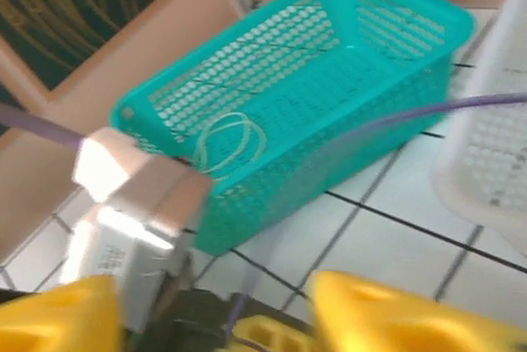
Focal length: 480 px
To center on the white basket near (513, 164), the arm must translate right.
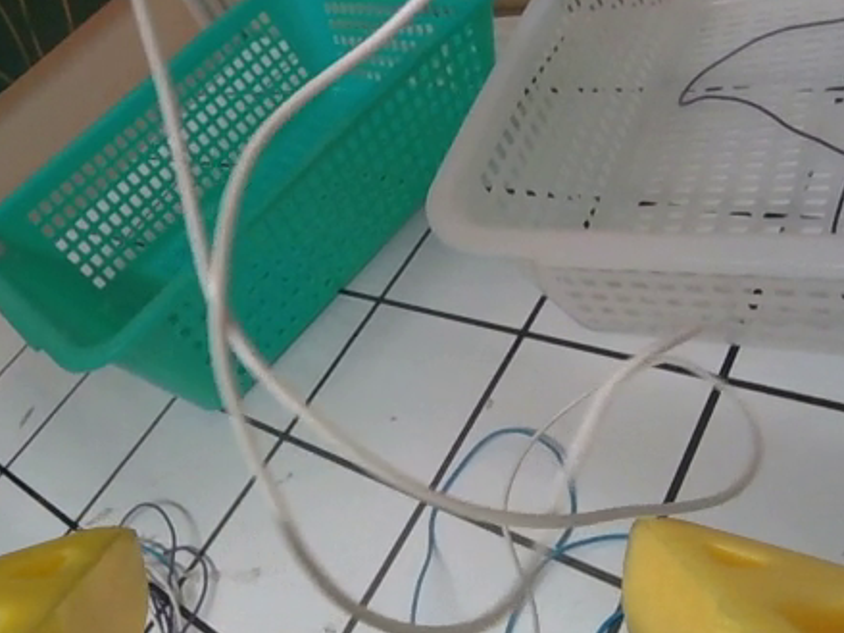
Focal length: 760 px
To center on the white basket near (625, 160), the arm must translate right.
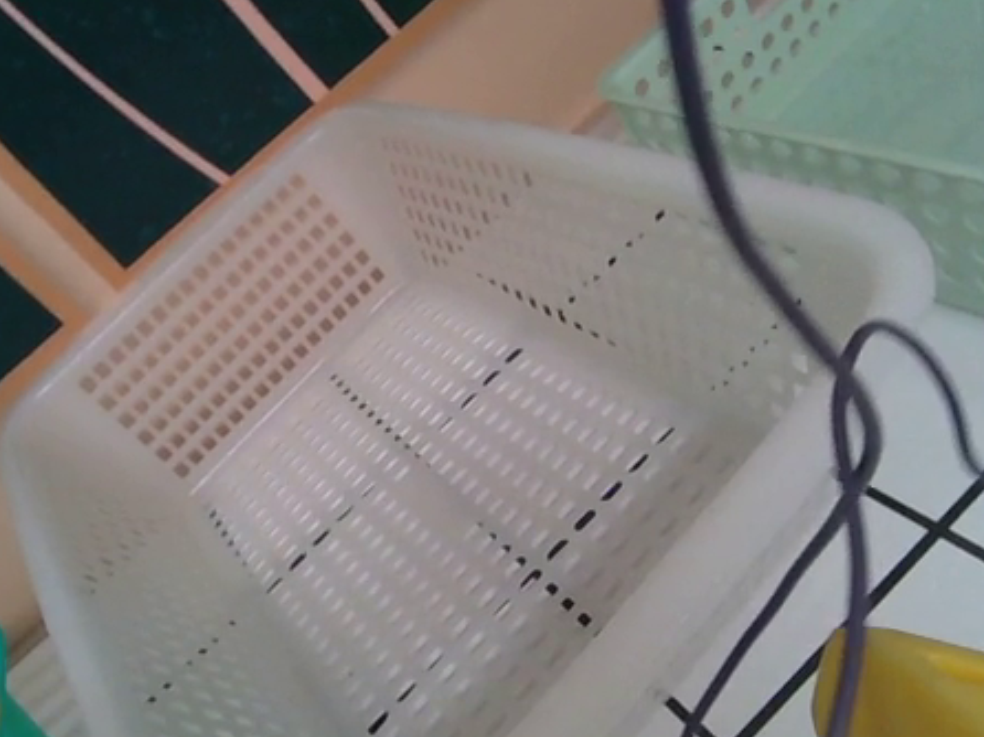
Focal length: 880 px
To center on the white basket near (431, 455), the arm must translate right.
